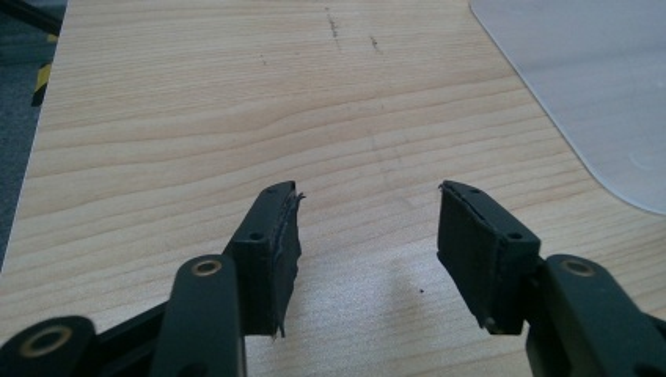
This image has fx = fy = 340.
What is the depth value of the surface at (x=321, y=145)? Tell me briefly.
The surface at (x=321, y=145) has a depth from the camera of 15.6 cm.
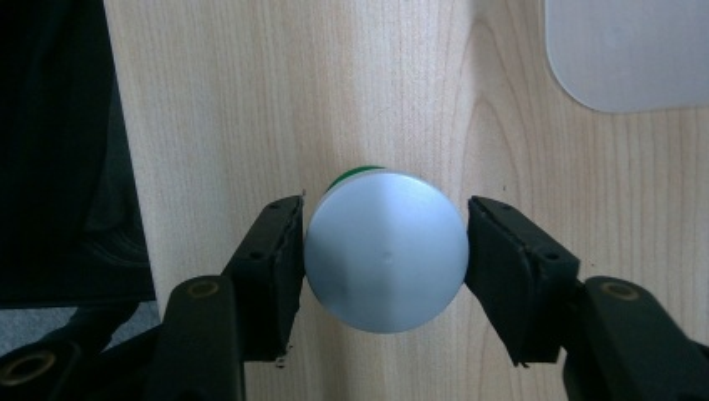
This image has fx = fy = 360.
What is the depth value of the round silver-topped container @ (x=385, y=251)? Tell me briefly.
The round silver-topped container @ (x=385, y=251) has a depth from the camera of 8.5 cm.
